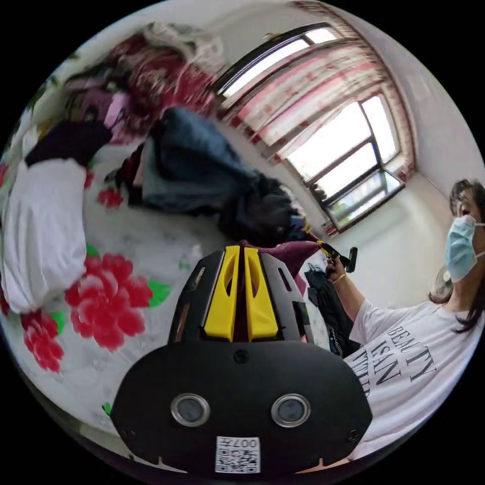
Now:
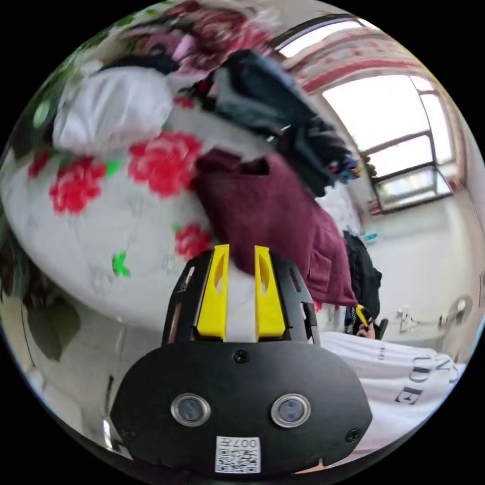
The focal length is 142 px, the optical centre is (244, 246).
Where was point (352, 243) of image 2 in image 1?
[317, 280]
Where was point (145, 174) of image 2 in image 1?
[88, 325]
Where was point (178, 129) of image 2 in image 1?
[105, 252]
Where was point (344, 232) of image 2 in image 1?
[306, 274]
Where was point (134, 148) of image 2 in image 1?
[68, 293]
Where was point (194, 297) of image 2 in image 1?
on the gripper
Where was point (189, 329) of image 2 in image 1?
on the gripper
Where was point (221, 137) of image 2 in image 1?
[152, 243]
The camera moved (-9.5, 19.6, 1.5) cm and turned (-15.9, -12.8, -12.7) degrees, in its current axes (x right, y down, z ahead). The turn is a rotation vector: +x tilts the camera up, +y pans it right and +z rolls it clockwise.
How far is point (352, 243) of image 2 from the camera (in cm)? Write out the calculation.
In image 1: (317, 280)
Lens distortion: too large to triangulate
Depth by eye: about 104.6 cm
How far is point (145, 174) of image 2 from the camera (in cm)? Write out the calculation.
In image 1: (88, 325)
Lens distortion: too large to triangulate
Depth by eye: about 24.2 cm
